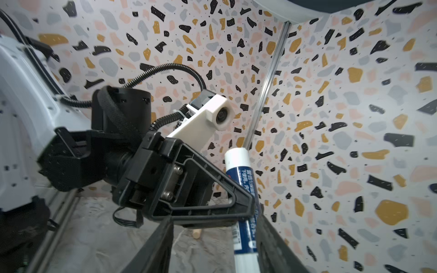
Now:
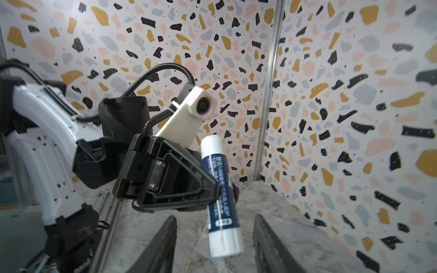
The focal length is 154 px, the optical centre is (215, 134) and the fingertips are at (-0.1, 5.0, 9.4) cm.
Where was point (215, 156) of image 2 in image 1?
[246, 169]
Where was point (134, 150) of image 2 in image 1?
[149, 149]
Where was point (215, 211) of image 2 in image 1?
[248, 230]
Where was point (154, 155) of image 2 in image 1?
[171, 158]
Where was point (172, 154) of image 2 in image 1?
[194, 160]
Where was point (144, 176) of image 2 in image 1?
[156, 181]
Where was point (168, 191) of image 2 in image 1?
[182, 202]
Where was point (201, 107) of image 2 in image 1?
[219, 116]
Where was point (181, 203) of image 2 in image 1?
[205, 218]
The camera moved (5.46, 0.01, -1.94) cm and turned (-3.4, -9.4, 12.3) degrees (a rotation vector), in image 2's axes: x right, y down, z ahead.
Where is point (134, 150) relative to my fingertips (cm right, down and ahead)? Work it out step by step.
In image 1: (149, 149)
Lens distortion: small
Corrected for the turn = (149, 149) rotated by (3.4, 9.4, -12.3) degrees = (181, 150)
Disparity in x = 181 - 134 = 47 px
Pixels from centre = 181 - 215 = -34 px
Depth = (focal length * move right - pixels from centre * move ahead) / disparity = (154 * 5.46 - (-34) * (-1.94)) / 47 = (840.84 - 65.96) / 47 = 774.88 / 47 = 16.5 cm
Right of the camera = (x - centre x) * depth / focal length = (134 - 215) * 16.5 / 154 = -8.7 cm
Down from the camera = (y - centre y) * depth / focal length = (150 - 134) * 16.5 / 154 = 1.7 cm
Offset = (right, down, depth) - fingertips = (-8.7, 1.7, 16.5) - (-0.1, 5.0, 9.4) = (-8.6, -3.3, 7.1) cm
Would the fingertips close on that exact spot? no
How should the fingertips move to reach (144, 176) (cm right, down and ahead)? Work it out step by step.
In image 1: (156, 181)
Lens distortion: small
Corrected for the turn = (156, 181) rotated by (3.4, 9.4, -12.3) degrees = (194, 178)
Disparity in x = 194 - 144 = 50 px
Pixels from centre = 194 - 215 = -21 px
Depth = (focal length * move right - pixels from centre * move ahead) / disparity = (154 * 5.46 - (-21) * (-1.94)) / 50 = (840.84 - 40.74) / 50 = 800.1 / 50 = 16.0 cm
Right of the camera ≈ -7.3 cm
Down from the camera ≈ 4.1 cm
Offset = (right, down, depth) - fingertips = (-7.3, 4.1, 16.0) - (-0.1, 5.0, 9.4) = (-7.2, -0.9, 6.6) cm
Would the fingertips close on that exact spot? no
